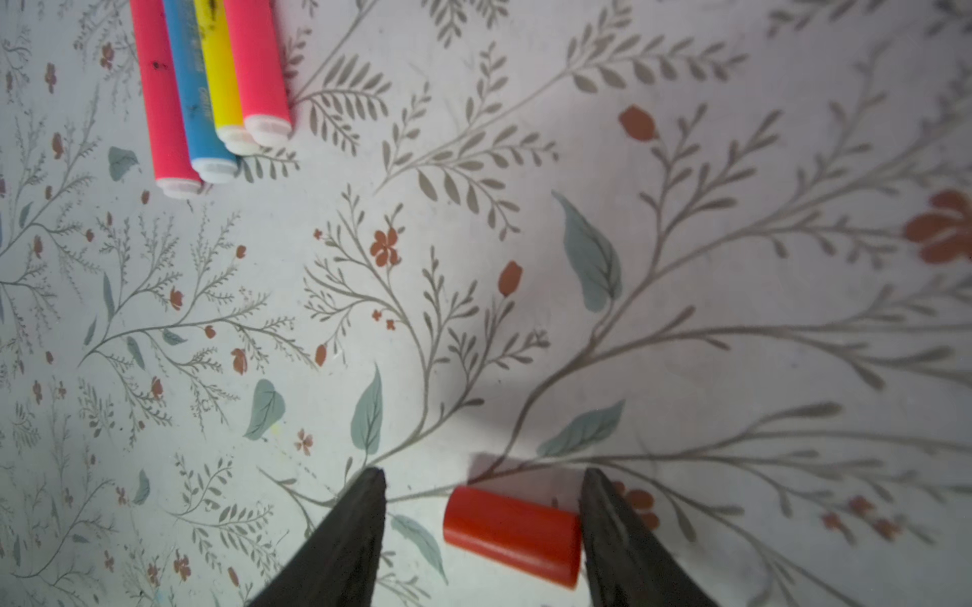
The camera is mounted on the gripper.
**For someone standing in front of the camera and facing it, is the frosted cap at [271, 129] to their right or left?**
right

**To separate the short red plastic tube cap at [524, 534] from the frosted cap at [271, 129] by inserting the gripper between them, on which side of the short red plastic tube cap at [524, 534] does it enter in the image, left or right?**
left

